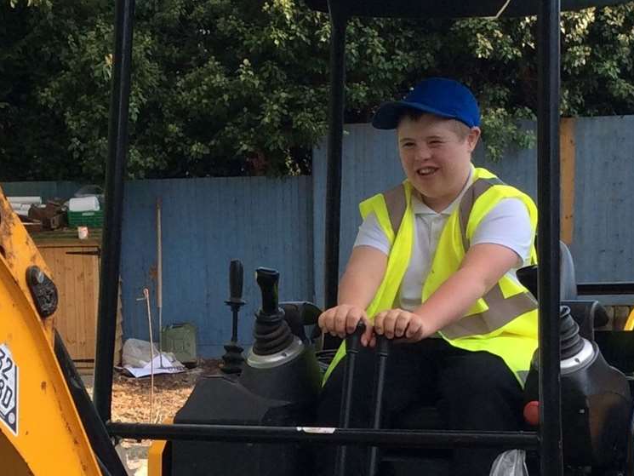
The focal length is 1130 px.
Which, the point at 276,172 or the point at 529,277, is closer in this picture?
the point at 529,277

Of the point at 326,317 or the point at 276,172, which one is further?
the point at 276,172

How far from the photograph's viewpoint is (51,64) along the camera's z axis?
14.9m

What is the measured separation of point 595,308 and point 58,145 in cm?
1256

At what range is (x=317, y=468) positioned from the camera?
10.3 feet

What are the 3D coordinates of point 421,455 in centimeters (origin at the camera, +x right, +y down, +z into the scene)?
(29, 60, 313)

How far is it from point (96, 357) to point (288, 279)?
10.7 m

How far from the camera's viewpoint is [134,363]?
12.8m

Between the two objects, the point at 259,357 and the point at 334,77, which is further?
the point at 334,77

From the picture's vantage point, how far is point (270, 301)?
321 centimetres

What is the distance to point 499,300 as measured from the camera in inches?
125

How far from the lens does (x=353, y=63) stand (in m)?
13.1

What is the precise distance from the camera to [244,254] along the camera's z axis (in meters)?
13.9

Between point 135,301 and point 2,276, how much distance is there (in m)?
12.1

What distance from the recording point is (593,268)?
1366 cm

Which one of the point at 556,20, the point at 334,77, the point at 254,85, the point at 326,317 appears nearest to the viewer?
the point at 556,20

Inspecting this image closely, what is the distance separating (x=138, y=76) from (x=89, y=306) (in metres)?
2.87

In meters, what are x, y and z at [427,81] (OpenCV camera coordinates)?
(0.33, -0.46, 3.36)

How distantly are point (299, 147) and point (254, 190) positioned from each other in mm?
826

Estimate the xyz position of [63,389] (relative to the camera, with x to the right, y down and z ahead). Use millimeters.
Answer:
(-429, 256, 1902)

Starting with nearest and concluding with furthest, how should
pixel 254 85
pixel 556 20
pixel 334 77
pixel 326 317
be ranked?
1. pixel 556 20
2. pixel 326 317
3. pixel 334 77
4. pixel 254 85

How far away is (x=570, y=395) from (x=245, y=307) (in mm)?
9951

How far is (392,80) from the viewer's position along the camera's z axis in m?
13.3
